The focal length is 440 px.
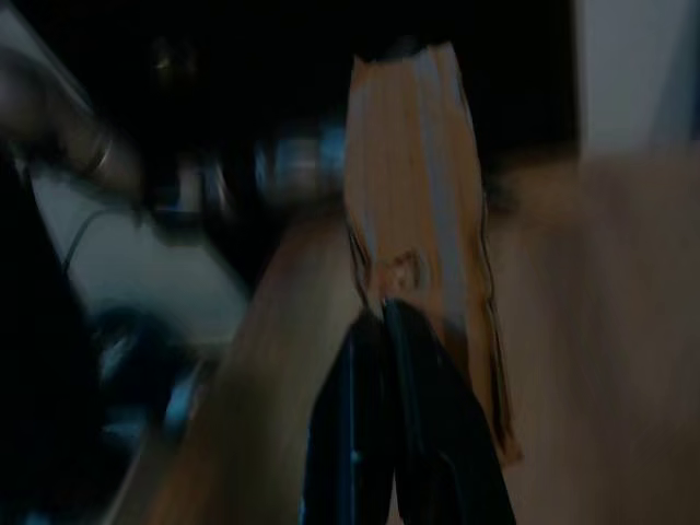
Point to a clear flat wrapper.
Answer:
(421,196)

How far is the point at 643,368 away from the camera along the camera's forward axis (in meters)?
0.246

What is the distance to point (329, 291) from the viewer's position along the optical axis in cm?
39.9

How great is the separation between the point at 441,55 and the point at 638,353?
208mm

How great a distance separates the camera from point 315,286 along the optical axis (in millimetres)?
411

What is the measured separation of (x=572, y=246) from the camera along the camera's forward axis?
329 mm

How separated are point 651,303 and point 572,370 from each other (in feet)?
0.223

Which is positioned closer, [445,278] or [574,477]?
[445,278]

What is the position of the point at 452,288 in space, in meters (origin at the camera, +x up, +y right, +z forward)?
(-0.008, 0.028, 0.118)

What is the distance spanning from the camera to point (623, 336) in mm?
264

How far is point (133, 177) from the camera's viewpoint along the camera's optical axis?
1.378 ft

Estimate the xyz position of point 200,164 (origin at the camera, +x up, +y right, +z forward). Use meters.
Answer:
(0.091, -0.144, 0.437)

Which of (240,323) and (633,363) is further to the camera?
(240,323)

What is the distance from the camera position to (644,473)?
0.692 feet

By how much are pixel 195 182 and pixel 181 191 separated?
17mm

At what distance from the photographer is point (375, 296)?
0.122 metres

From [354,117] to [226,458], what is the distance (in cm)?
25.6

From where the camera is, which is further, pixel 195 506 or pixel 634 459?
pixel 195 506
